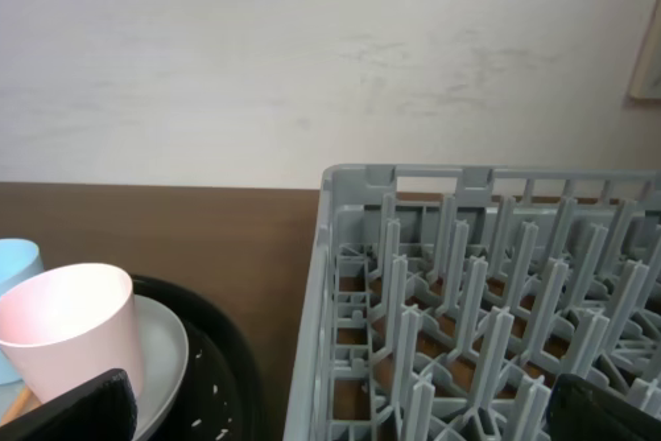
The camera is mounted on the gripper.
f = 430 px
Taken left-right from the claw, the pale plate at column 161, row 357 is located 13.3 centimetres left.
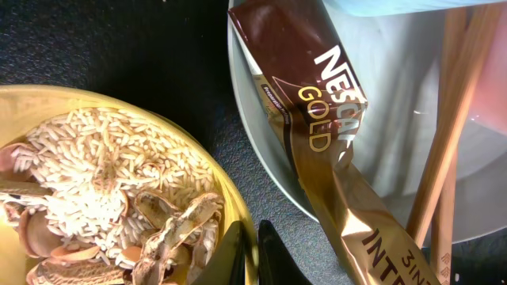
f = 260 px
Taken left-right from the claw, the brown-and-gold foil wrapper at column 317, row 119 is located 2.6 centimetres right.
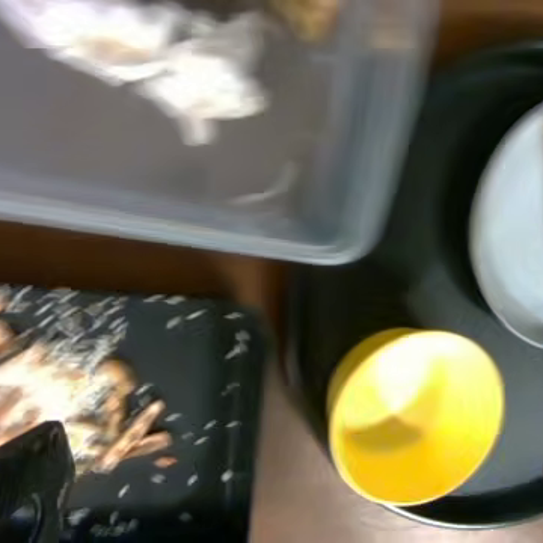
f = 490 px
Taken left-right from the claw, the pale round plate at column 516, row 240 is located 14.8 centimetres right.
